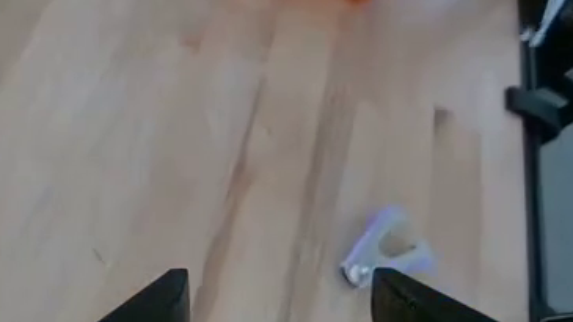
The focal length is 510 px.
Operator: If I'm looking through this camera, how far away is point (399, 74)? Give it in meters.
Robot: Depth: 0.417 meters.
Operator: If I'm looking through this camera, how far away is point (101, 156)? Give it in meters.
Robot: Depth: 0.271 meters.
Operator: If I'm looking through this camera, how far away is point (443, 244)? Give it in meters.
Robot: Depth: 0.356 meters.
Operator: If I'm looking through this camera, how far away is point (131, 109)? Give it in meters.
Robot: Depth: 0.292 meters.
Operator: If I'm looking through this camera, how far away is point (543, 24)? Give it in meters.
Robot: Depth: 0.529 meters.
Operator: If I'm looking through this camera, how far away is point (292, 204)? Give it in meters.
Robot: Depth: 0.314 meters.
